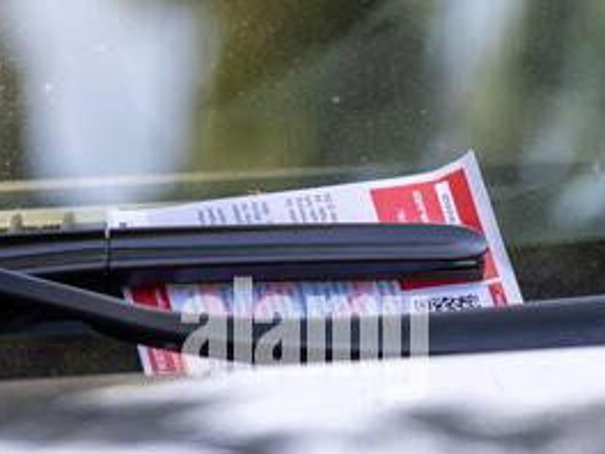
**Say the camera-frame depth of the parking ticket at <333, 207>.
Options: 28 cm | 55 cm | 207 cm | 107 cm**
107 cm

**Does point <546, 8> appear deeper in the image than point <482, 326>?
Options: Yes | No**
Yes

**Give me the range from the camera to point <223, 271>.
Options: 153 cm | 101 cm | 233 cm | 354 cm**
101 cm

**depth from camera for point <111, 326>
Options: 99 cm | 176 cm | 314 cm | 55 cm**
99 cm

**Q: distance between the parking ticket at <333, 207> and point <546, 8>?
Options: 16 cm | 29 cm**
16 cm

